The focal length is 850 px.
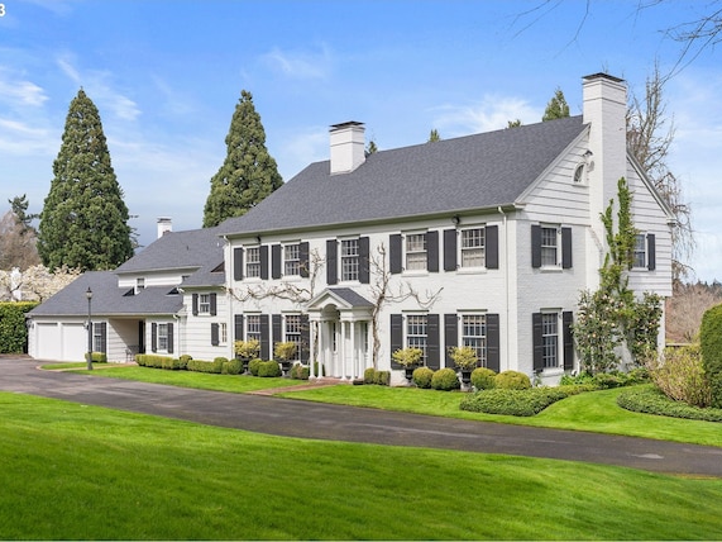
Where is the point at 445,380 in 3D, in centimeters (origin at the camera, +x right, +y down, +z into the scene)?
(286, 369, 2886)

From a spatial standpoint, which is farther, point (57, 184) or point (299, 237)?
point (57, 184)

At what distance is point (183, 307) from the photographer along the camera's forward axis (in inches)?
1665

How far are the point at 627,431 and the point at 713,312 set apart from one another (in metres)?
4.13

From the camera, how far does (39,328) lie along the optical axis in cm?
5135

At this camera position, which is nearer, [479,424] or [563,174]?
[479,424]

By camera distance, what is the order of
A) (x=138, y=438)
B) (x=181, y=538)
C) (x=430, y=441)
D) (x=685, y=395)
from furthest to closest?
(x=685, y=395) > (x=430, y=441) > (x=138, y=438) > (x=181, y=538)

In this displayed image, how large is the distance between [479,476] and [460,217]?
17.4m

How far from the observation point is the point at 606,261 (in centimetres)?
3074

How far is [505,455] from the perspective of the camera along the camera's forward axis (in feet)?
54.9

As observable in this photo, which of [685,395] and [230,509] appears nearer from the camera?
[230,509]

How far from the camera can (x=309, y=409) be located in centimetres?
2633

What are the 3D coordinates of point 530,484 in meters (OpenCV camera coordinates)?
(2.55, 3.21, 12.88)

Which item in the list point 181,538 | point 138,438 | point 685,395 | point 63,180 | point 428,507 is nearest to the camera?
point 181,538

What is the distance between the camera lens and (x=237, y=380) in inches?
1385

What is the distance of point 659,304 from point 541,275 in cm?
654

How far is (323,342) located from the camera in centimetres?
3405

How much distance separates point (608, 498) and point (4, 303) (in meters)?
48.6

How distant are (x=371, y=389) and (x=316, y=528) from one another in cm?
2159

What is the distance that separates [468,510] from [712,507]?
16.2ft

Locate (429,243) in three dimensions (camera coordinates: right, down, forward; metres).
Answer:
(2.43, -0.97, 30.45)

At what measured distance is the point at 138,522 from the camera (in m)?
8.26

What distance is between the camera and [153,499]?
9.03 metres
